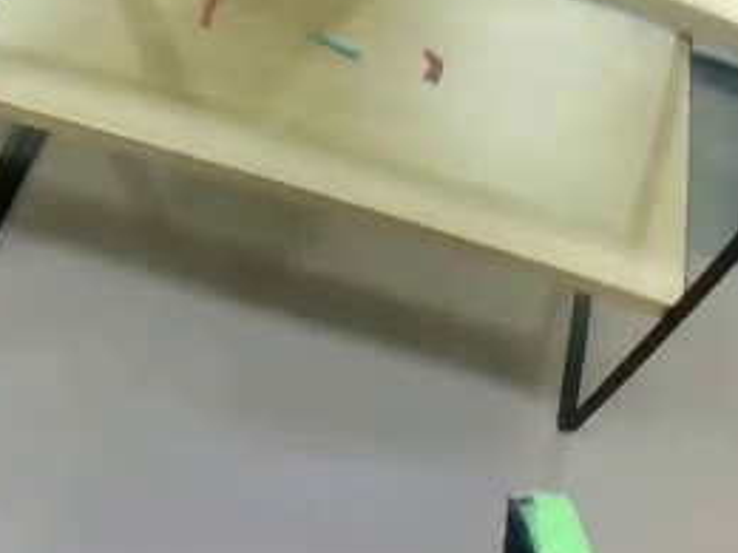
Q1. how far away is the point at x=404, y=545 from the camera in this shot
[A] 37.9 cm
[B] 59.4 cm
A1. [B] 59.4 cm

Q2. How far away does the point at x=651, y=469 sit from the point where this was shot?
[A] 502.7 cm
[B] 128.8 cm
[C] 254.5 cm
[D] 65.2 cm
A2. [D] 65.2 cm

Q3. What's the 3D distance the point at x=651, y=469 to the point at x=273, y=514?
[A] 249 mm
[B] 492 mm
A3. [A] 249 mm

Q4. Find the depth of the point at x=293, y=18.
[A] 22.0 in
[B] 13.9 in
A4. [A] 22.0 in

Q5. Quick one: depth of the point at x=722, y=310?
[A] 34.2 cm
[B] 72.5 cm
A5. [B] 72.5 cm

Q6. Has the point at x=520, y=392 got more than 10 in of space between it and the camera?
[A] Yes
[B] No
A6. [A] Yes

